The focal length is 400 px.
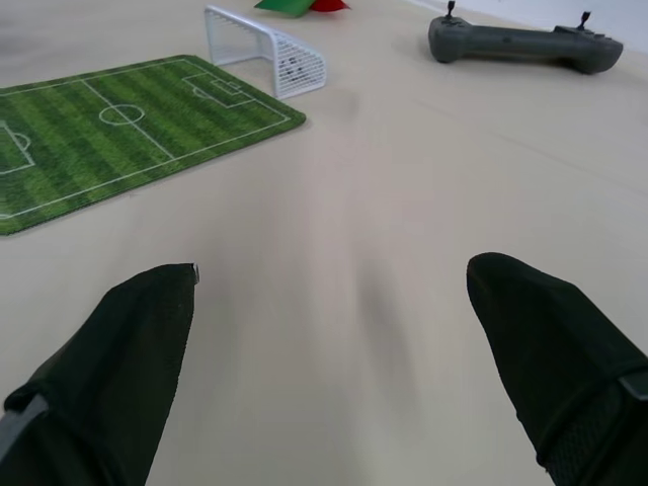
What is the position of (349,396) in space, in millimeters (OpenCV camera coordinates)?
(12, 60, 152)

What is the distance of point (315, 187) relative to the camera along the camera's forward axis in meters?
0.262

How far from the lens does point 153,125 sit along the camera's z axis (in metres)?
0.311

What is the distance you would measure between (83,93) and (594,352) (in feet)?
1.322

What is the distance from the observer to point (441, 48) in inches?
17.97

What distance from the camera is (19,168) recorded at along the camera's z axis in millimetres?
256

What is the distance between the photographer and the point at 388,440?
14.0 cm

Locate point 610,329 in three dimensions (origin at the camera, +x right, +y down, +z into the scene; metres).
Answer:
(0.047, 0.014, 0.064)

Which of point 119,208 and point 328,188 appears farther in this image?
point 328,188

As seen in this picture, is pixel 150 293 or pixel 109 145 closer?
pixel 150 293

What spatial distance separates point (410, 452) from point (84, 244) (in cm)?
18.7

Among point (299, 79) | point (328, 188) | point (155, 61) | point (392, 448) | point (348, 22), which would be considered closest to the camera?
point (392, 448)

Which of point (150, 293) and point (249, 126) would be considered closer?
point (150, 293)

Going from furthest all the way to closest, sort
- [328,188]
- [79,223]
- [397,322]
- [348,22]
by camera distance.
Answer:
[348,22] > [328,188] > [79,223] > [397,322]

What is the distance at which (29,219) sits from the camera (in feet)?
0.724

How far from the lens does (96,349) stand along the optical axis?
0.200 ft

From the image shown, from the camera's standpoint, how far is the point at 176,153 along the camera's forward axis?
0.925ft

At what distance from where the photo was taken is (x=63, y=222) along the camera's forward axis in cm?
22.4

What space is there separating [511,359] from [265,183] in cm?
20.6

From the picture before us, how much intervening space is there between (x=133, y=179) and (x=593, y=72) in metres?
0.514

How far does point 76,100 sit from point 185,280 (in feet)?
1.063

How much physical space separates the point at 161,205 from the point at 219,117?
0.389ft

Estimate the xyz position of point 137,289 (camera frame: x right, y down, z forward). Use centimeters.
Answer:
(-3.4, 0.9, 7.6)
